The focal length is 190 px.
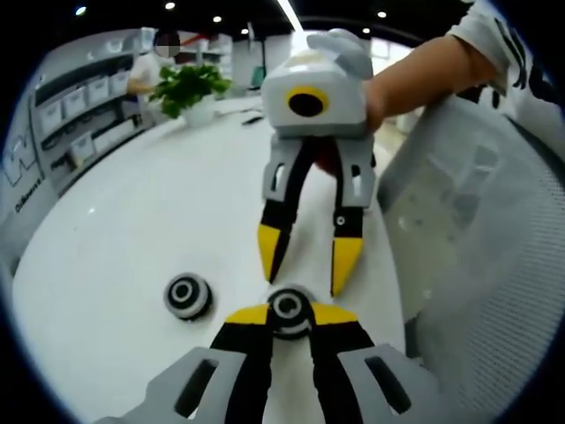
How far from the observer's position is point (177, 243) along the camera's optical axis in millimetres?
191

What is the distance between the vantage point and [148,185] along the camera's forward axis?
1.007ft

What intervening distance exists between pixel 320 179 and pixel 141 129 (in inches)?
102.04

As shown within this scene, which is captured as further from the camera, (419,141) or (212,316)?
(419,141)

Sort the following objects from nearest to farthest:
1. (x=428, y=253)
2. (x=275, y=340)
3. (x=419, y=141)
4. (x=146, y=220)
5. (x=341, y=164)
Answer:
1. (x=275, y=340)
2. (x=341, y=164)
3. (x=428, y=253)
4. (x=419, y=141)
5. (x=146, y=220)

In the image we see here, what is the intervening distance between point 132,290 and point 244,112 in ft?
2.874

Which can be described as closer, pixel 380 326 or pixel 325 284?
pixel 380 326

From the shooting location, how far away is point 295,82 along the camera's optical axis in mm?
93

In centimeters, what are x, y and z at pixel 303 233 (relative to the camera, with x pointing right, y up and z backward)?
(1.8, -1.8, -20.1)

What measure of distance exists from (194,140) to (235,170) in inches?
11.89

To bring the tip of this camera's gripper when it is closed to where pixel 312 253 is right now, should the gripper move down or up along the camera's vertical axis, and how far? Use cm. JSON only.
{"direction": "up", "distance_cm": 2.3}

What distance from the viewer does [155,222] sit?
220 millimetres

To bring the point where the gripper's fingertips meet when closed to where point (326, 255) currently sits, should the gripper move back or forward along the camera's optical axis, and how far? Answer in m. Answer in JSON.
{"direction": "forward", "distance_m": 0.063}

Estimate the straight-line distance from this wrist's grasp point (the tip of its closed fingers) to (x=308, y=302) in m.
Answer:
0.015

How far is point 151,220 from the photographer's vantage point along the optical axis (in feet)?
0.733

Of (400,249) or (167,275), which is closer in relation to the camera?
(167,275)

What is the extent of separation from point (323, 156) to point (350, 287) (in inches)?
4.82

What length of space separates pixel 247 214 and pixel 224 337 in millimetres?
171

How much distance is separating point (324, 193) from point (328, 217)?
0.050 meters

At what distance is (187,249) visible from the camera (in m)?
0.186

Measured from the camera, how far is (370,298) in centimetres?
14.1

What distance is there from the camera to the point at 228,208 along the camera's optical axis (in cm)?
23.8

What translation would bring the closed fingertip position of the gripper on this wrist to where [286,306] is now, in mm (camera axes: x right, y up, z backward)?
(-4, -5, -8)

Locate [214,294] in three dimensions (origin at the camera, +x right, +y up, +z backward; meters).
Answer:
(-0.065, -0.069, -0.147)

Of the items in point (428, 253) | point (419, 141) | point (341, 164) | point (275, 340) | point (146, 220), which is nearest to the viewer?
point (275, 340)

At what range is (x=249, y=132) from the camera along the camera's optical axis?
1.640 feet

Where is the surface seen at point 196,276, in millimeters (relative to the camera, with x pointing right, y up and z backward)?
(-78, -51, -143)
